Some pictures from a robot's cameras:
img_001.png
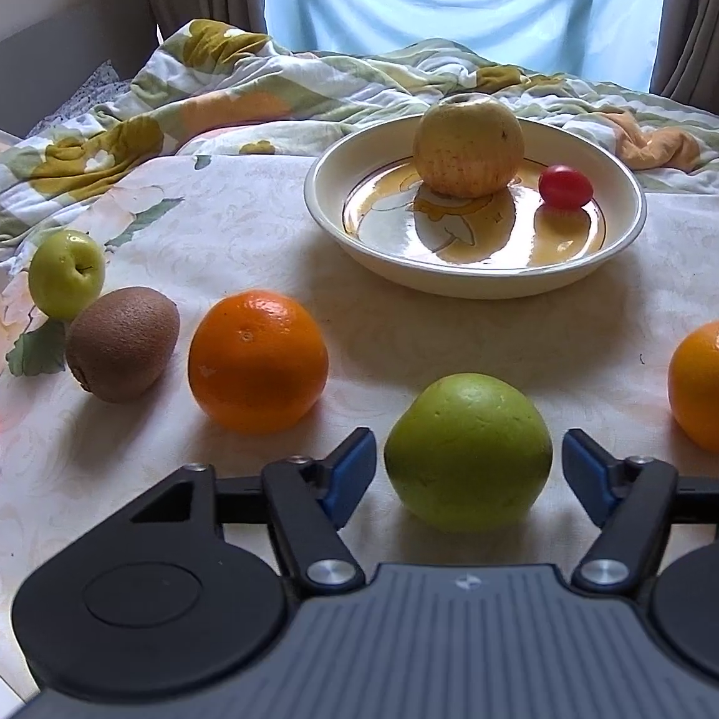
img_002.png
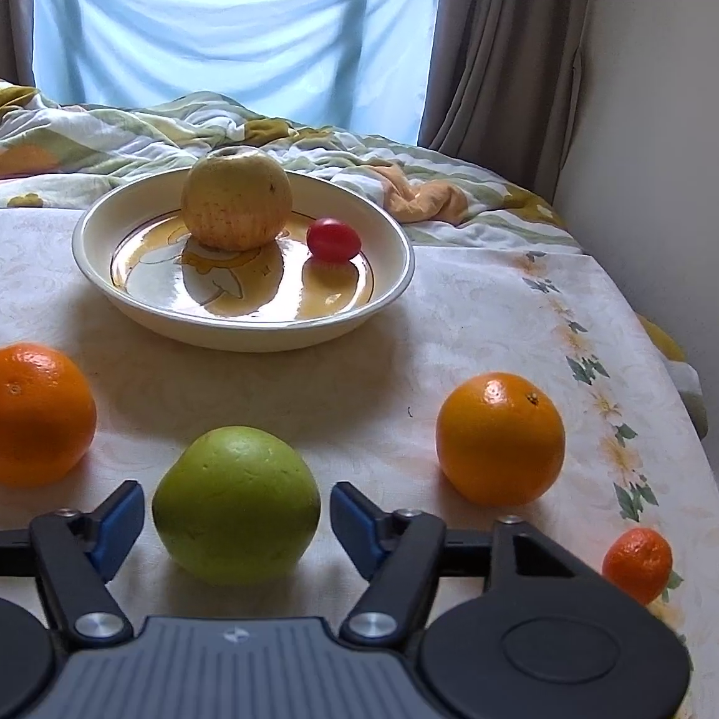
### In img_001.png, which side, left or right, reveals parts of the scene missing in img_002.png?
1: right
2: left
2: left

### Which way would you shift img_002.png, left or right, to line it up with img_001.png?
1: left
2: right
2: right

